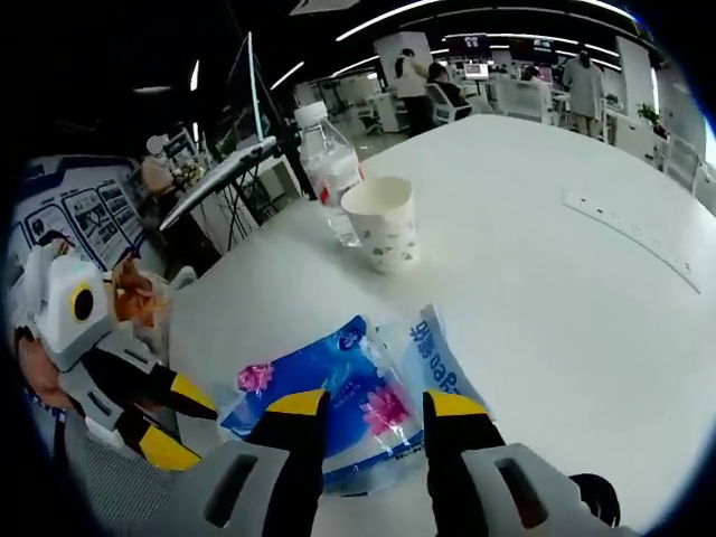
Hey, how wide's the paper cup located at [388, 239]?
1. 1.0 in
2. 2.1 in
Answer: 2
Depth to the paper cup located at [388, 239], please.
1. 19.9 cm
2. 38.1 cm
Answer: 1
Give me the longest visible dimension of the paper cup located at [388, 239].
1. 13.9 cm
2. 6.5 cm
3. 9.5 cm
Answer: 3
